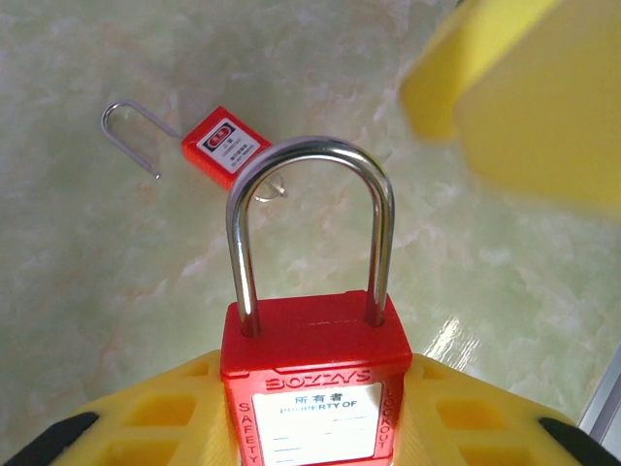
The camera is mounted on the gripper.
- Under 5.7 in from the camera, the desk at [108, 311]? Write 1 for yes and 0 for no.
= 0
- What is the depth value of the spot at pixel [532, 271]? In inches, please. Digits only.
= 11.0
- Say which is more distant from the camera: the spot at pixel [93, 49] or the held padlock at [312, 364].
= spot at pixel [93, 49]
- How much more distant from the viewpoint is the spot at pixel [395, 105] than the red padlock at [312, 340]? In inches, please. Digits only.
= 8.7
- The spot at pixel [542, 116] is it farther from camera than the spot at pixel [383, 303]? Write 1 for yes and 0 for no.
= 0
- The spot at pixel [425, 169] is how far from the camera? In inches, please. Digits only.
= 11.3
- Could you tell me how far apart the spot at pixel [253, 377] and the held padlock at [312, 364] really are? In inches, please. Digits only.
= 0.4
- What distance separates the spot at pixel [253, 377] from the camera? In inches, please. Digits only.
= 2.8
